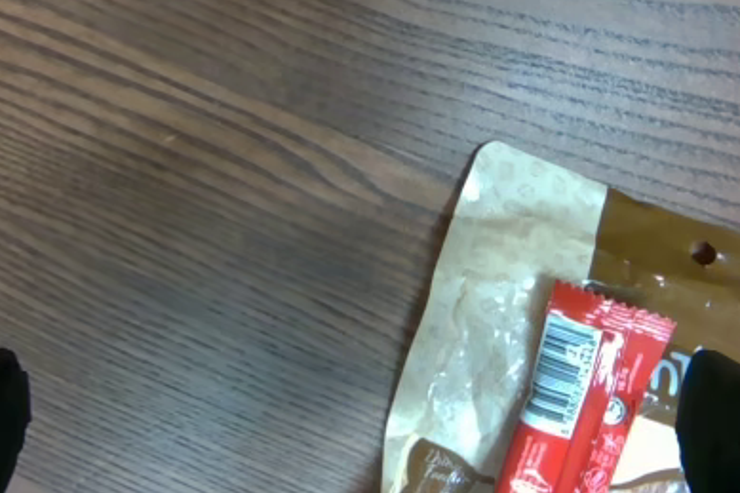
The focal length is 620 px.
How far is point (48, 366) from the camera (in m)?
0.217
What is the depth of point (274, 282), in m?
0.209
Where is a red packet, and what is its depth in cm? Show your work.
Pixel: (602, 335)
Endpoints: (530, 395), (629, 426)
Apparent span = sqrt((629 - 530)^2 + (426 - 395)^2) = 104 px
Real span ≈ 2.8 cm
Distance = focal length * real span / apparent span = 620 * 2.8 / 104 = 16.7 cm
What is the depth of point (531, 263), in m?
0.189
